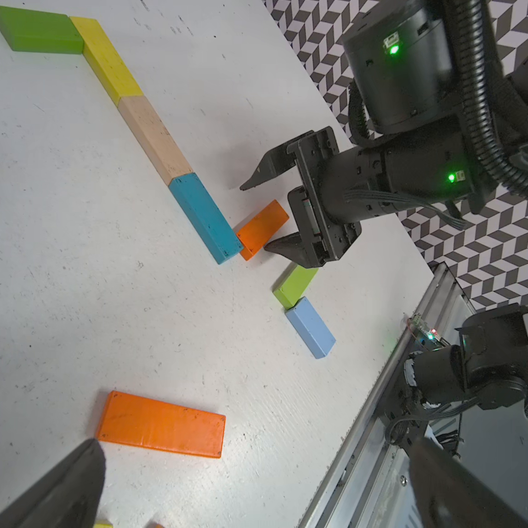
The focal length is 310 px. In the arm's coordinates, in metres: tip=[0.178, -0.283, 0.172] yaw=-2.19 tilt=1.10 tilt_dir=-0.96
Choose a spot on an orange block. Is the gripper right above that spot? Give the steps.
Orange block: pixel (139, 421)
Going straight down, the gripper lands at: (115, 455)
Gap right in the image: about 0.009 m
Gap up in the image: about 0.019 m
Image right, in the arm's axes = (cos(yaw), sin(yaw)) = (cos(-2.19), sin(-2.19)) = (-0.580, -0.814)
Image up, in the arm's axes = (-sin(yaw), cos(yaw)) = (0.814, -0.580)
Move = gap right * image right + gap up * image up = 0.009 * (-0.580, -0.814) + 0.019 * (0.814, -0.580) = (0.010, -0.018) m
New position = tip + move = (0.178, -0.283) + (0.010, -0.018) = (0.188, -0.301) m
Distance to move = sqrt(0.010^2 + (-0.018)^2) = 0.021 m
Lined up (within 0.02 m)? 0.021 >= 0.02, so no
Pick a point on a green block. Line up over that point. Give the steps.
Green block: pixel (34, 31)
Going straight down, the gripper lands at: (115, 455)
Gap right in the image: about -0.136 m
Gap up in the image: about 0.306 m
Image right, in the arm's axes = (cos(yaw), sin(yaw)) = (cos(-2.19), sin(-2.19)) = (-0.580, -0.814)
Image up, in the arm's axes = (-sin(yaw), cos(yaw)) = (0.814, -0.580)
Move = gap right * image right + gap up * image up = -0.136 * (-0.580, -0.814) + 0.306 * (0.814, -0.580) = (0.328, -0.067) m
New position = tip + move = (0.178, -0.283) + (0.328, -0.067) = (0.506, -0.350) m
Distance to move = sqrt(0.328^2 + (-0.067)^2) = 0.335 m
Lined up to begin with (within 0.02 m)? 0.335 >= 0.02, so no
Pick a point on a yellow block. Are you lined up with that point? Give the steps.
Yellow block: pixel (114, 75)
Going straight down, the gripper lands at: (115, 455)
Gap right in the image: about -0.068 m
Gap up in the image: about 0.311 m
Image right, in the arm's axes = (cos(yaw), sin(yaw)) = (cos(-2.19), sin(-2.19)) = (-0.580, -0.814)
Image up, in the arm's axes = (-sin(yaw), cos(yaw)) = (0.814, -0.580)
Move = gap right * image right + gap up * image up = -0.068 * (-0.580, -0.814) + 0.311 * (0.814, -0.580) = (0.293, -0.125) m
New position = tip + move = (0.178, -0.283) + (0.293, -0.125) = (0.471, -0.408) m
Distance to move = sqrt(0.293^2 + (-0.125)^2) = 0.319 m
Lined up (within 0.02 m)? 0.319 >= 0.02, so no
